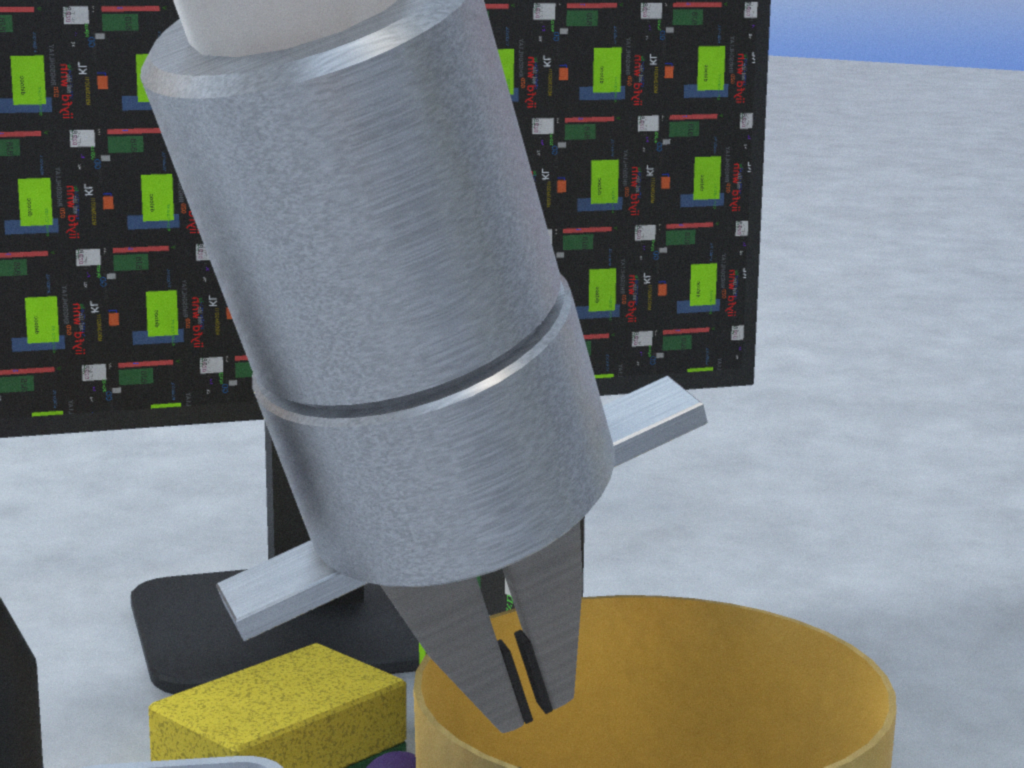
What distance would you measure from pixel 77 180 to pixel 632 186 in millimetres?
327

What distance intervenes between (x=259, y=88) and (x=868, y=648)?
0.842 meters

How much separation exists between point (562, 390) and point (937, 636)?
801 millimetres

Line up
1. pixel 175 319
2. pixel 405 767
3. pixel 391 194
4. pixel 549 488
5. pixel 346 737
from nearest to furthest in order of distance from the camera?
1. pixel 391 194
2. pixel 549 488
3. pixel 405 767
4. pixel 346 737
5. pixel 175 319

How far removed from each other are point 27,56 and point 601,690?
0.458 meters

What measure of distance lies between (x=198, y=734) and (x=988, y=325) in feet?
4.164

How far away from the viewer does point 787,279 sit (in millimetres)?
2175

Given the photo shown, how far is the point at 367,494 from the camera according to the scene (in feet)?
1.188

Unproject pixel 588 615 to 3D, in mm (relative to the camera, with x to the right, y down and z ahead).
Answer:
(36, 108, 856)

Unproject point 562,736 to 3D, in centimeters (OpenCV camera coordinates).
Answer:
(2.4, 16.7, 86.6)

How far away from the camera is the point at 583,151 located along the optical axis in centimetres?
109.0

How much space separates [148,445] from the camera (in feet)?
4.882

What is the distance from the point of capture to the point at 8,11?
0.977 metres

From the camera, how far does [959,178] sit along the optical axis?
9.849 ft

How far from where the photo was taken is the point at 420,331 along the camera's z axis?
0.344 m

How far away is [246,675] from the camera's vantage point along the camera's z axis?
37.30 inches

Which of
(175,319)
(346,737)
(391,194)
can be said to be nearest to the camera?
(391,194)

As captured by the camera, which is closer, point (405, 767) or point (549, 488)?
point (549, 488)

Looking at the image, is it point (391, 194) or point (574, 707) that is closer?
point (391, 194)

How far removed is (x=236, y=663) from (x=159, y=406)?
0.505 feet

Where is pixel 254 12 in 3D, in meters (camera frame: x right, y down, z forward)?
(-0.046, -0.066, 0.324)

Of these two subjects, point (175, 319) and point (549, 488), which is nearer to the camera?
point (549, 488)

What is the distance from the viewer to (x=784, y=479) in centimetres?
141.5
